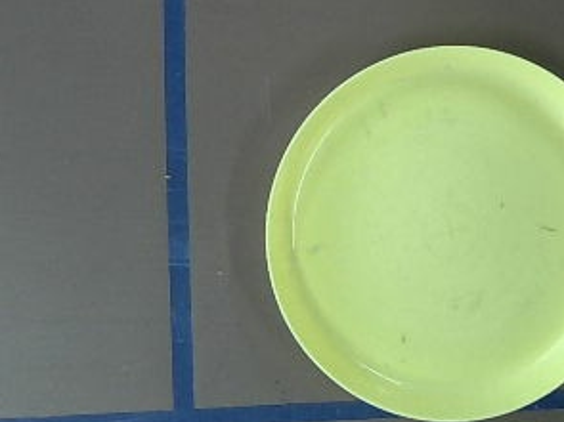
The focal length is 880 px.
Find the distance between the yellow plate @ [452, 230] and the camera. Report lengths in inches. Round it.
17in.
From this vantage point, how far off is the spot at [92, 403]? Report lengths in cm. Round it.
46cm.
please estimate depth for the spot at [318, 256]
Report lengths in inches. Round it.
17in.
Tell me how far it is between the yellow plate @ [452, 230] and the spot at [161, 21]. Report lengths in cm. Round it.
18cm.
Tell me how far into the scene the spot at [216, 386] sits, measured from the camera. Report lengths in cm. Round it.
45cm.
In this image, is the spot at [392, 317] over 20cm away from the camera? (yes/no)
Yes.
